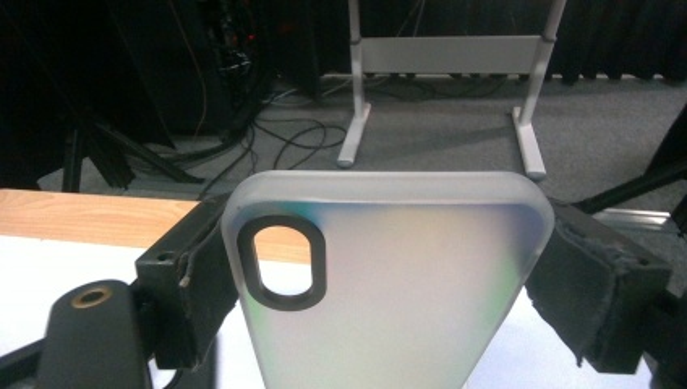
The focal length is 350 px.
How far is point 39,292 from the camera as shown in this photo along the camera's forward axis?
35.2 cm

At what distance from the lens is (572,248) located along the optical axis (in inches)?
2.89

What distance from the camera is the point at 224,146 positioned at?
1.62 m

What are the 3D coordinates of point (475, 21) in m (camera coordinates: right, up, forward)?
(0.606, 0.782, 1.583)

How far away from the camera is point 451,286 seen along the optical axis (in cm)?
7.5

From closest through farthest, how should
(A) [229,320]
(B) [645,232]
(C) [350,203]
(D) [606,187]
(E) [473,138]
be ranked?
(C) [350,203]
(A) [229,320]
(B) [645,232]
(D) [606,187]
(E) [473,138]

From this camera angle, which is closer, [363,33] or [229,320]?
[229,320]

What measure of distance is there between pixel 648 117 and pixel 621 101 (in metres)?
0.15

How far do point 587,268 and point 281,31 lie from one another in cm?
183.4

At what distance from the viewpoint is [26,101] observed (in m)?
1.18

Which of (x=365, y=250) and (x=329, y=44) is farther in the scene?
(x=329, y=44)

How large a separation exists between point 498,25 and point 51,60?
5.748ft

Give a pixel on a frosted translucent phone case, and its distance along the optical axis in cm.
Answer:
[381,284], 7.4 cm

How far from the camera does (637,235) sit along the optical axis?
113.3cm

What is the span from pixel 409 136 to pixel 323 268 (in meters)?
1.59

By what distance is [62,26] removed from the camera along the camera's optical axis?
3.796 feet

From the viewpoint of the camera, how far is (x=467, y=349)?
8.9 centimetres

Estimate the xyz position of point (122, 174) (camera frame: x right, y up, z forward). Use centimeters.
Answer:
(-91.3, 8.4, 145.3)
